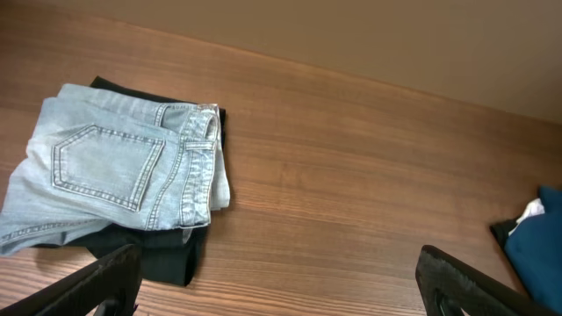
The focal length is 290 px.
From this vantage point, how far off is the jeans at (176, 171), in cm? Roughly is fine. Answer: 45 cm.
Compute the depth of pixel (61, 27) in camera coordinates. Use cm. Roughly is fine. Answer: 58 cm.
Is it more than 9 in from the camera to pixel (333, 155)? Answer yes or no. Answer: Yes.
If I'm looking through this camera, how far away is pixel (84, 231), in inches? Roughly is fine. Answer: 15 in.
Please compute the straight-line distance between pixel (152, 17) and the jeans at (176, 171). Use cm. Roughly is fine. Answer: 38 cm.
